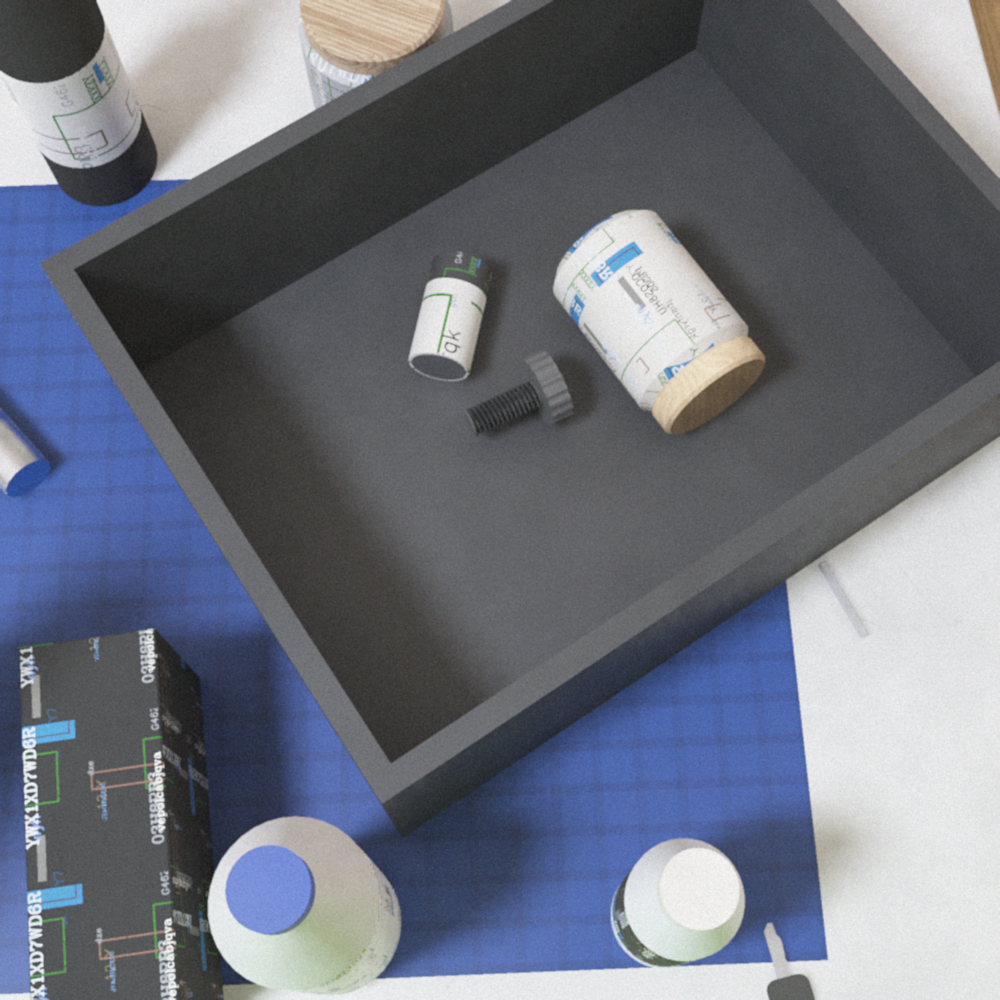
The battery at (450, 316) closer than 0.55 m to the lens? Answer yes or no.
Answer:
no
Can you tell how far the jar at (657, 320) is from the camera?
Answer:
About 0.72 m.
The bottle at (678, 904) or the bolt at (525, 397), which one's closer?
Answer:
Going with the bottle.
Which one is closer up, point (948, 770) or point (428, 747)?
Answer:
Point (428, 747), I think.
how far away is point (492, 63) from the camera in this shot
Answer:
Its depth is about 0.74 m.
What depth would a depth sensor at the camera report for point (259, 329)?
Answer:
Around 0.79 m.
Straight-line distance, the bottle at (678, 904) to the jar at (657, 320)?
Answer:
Somewhere around 0.30 m.
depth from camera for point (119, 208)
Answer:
About 0.82 m.
